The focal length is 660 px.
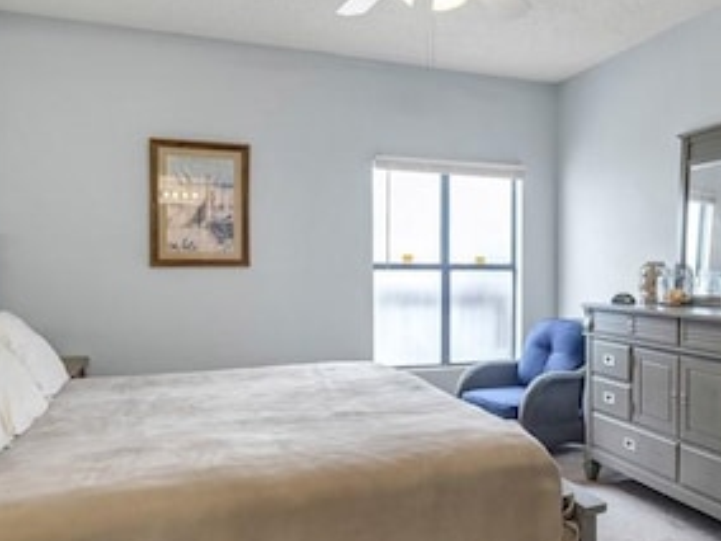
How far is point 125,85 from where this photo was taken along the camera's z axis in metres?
4.47

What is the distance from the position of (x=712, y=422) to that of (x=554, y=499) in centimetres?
127

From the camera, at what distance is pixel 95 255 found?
14.7ft

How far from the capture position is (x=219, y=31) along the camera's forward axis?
442cm

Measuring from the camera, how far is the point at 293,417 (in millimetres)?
2557

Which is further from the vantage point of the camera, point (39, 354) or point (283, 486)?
point (39, 354)

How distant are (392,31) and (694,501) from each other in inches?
127

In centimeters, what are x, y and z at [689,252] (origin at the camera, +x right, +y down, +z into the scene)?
(198, -11, 368)

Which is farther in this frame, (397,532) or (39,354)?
(39,354)

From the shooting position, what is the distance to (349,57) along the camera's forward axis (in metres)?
4.78

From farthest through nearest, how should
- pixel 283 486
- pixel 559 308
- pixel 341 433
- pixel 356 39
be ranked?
pixel 559 308 > pixel 356 39 > pixel 341 433 > pixel 283 486

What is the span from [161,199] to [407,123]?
1773 millimetres

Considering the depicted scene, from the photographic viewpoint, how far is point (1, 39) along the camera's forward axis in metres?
4.34

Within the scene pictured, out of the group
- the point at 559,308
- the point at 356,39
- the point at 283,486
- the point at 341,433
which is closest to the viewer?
the point at 283,486

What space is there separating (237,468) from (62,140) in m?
3.16

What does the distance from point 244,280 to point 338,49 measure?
170 cm

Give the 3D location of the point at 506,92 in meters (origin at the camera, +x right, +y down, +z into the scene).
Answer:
(1.19, -1.41, 5.12)

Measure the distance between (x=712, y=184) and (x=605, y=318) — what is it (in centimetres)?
99

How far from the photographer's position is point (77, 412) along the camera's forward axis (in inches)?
110

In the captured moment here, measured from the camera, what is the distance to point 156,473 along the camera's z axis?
1.92 metres

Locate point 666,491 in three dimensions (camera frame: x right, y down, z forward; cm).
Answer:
(155, 111, 311)

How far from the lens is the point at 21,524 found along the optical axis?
67.6 inches
